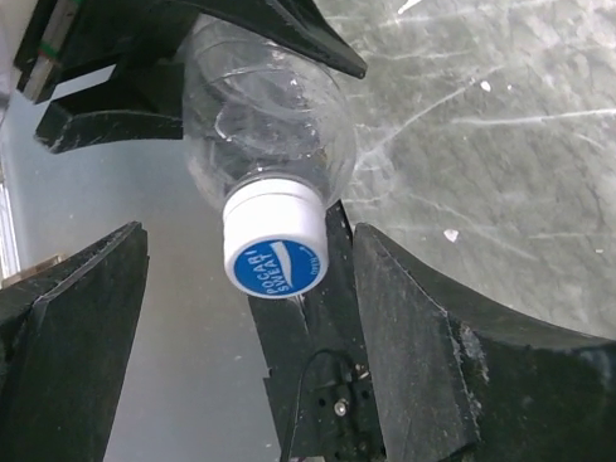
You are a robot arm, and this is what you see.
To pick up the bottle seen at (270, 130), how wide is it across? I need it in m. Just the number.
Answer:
0.059
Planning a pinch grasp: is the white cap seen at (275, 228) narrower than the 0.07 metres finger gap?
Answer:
yes
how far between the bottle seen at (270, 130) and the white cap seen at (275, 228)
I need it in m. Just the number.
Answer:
0.038
